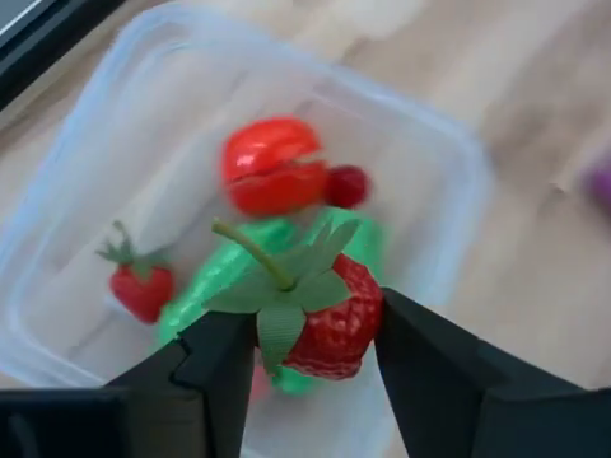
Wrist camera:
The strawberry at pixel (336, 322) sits 10.2 centimetres from the camera.
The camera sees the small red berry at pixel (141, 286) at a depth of 22.6 centimetres.
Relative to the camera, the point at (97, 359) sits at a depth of 23.1 centimetres.
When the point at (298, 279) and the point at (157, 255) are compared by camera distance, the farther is the point at (157, 255).
